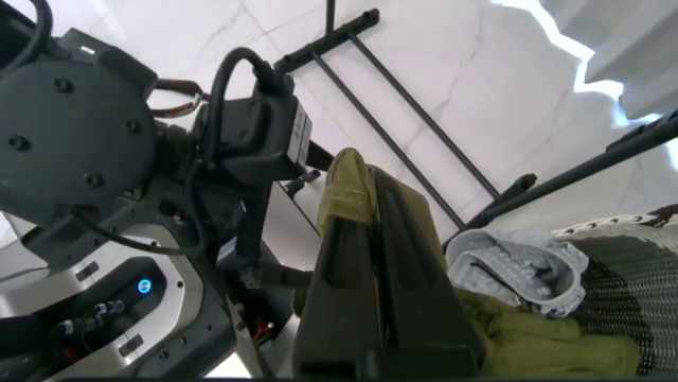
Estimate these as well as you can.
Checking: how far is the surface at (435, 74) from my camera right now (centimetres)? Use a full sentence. The surface at (435, 74) appears at a camera distance of 111.2 centimetres.
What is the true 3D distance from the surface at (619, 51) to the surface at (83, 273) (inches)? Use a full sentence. In the real scene, the surface at (619, 51) and the surface at (83, 273) are separated by 54.6 inches, point to point.
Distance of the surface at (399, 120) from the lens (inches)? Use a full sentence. The surface at (399, 120) has a depth from the camera of 41.2 inches.
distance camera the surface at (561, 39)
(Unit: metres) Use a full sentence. The distance between the lens and the surface at (561, 39) is 1.159 metres.
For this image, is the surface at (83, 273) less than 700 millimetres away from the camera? Yes.
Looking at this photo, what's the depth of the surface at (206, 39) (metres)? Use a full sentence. Relative to the camera, the surface at (206, 39) sits at a depth of 1.066 metres.
